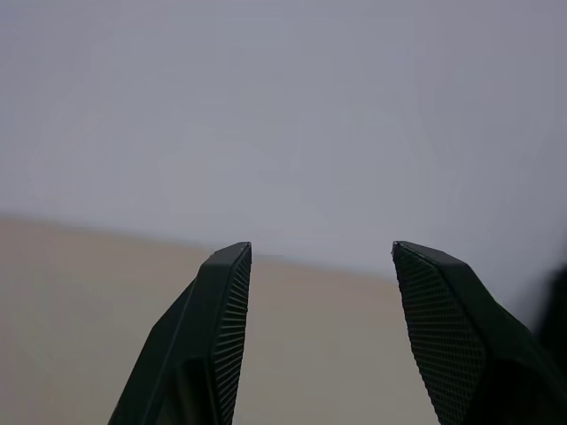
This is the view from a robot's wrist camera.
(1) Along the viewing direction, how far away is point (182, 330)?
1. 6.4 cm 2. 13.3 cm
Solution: 1
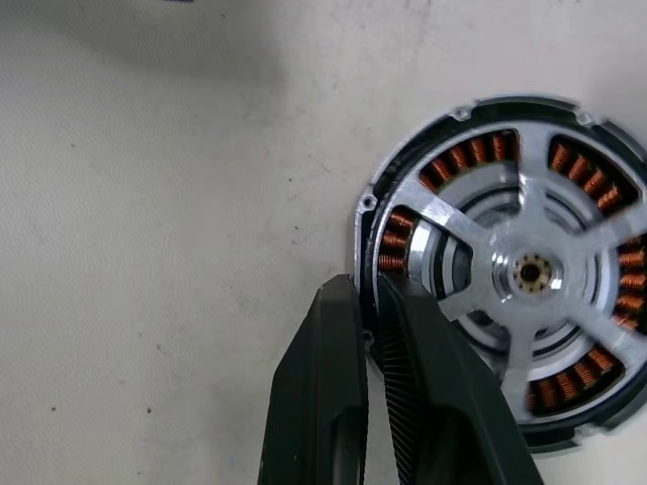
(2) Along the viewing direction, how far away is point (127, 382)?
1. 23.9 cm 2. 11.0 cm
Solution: 2
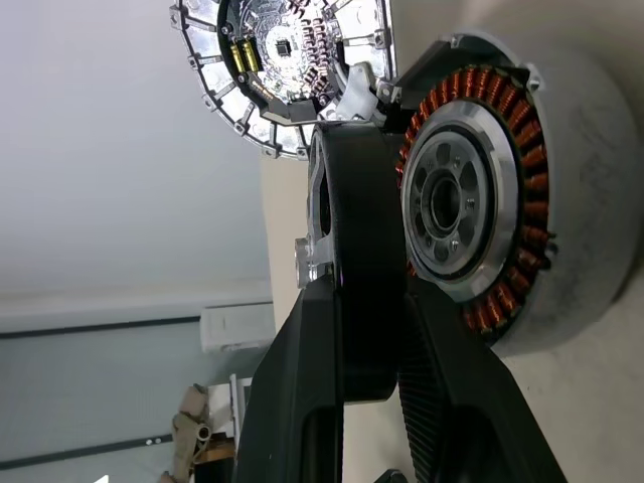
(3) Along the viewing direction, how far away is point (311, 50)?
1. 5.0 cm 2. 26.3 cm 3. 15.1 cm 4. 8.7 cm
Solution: 3
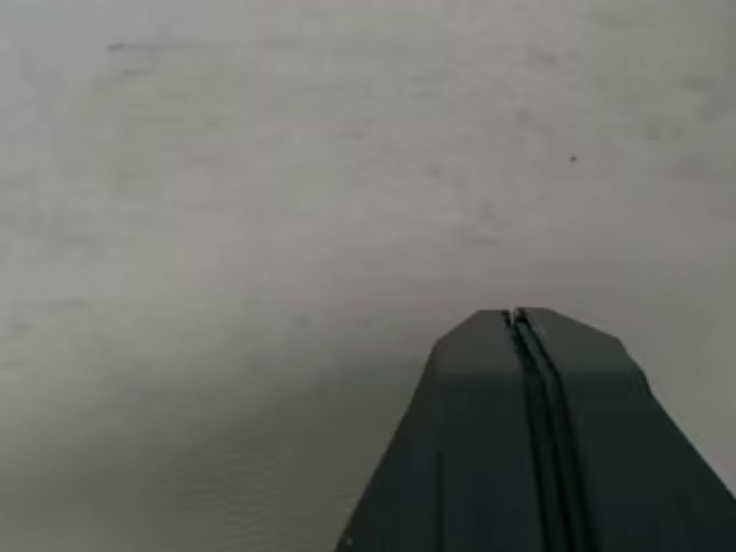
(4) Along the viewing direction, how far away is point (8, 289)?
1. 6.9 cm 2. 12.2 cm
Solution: 2
